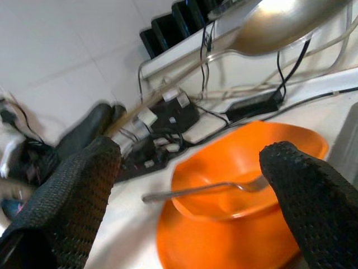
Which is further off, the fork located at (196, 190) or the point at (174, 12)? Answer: The point at (174, 12).
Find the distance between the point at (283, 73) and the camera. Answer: About 48.4 cm.
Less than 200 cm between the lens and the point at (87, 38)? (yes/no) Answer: Yes.
